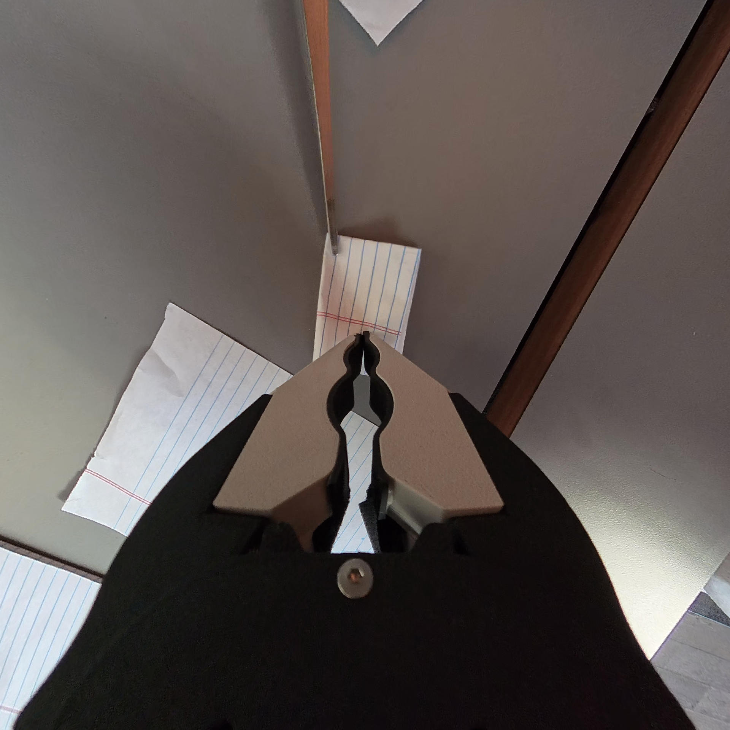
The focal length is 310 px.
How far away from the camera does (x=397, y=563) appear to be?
0.052m

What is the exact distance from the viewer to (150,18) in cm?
12.8

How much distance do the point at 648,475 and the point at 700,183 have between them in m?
0.152

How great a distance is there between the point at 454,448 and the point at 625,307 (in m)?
0.145

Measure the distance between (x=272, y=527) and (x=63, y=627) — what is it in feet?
0.739

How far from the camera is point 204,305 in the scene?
150 mm

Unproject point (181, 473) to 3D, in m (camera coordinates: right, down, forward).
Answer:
(-0.043, 0.026, 0.072)

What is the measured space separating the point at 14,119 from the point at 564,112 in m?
0.244

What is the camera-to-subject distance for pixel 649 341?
0.526ft

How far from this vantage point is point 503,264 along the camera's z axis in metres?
0.152

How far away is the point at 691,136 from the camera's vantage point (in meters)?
0.143

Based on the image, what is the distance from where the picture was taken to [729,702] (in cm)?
162.3

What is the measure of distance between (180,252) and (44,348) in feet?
0.275

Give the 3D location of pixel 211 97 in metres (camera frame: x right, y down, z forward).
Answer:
(-0.067, -0.118, 0.135)

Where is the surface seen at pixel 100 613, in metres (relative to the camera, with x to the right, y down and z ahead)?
(-0.043, 0.040, 0.050)

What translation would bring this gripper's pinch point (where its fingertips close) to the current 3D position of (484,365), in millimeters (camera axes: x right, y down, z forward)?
(63, 14, 8)

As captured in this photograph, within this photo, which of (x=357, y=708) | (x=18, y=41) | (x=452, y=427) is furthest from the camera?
(x=18, y=41)

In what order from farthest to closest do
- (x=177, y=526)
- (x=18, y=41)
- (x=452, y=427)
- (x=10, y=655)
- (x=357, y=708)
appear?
(x=10, y=655) > (x=18, y=41) > (x=452, y=427) > (x=177, y=526) > (x=357, y=708)

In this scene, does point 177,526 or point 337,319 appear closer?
point 177,526

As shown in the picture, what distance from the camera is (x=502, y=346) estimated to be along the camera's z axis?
159 mm

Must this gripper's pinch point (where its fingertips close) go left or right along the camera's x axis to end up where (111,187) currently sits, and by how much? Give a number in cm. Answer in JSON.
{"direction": "left", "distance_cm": 11.5}

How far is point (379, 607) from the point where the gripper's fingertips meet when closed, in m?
0.118

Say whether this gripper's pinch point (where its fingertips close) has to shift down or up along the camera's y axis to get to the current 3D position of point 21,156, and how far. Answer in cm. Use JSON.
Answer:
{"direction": "up", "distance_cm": 7.8}

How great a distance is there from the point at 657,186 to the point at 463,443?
17.0cm

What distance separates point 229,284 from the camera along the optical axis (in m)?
0.149

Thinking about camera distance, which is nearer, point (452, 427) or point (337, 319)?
point (452, 427)

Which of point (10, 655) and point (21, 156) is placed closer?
point (21, 156)
